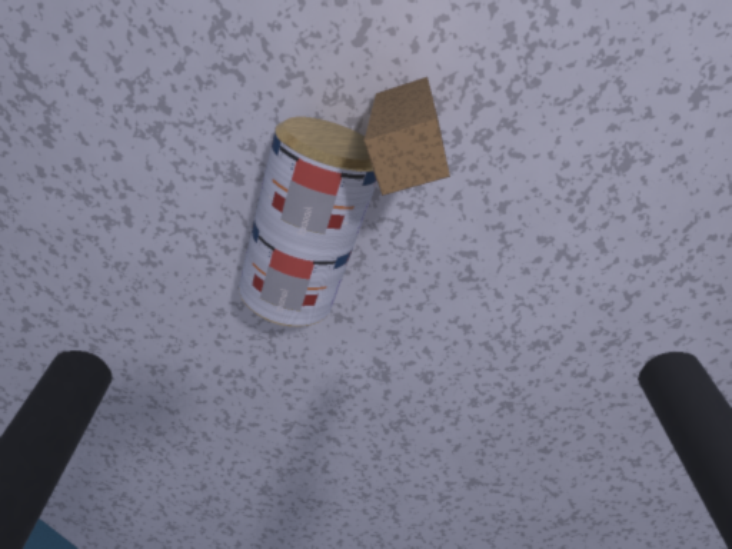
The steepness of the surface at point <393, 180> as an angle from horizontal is 0 deg.
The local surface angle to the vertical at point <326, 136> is 0 deg.
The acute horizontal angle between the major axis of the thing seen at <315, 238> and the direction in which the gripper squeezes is 71 deg.
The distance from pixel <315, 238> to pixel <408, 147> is 0.09 m.
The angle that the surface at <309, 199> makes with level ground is 2 deg.
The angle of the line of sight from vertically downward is 31 deg.
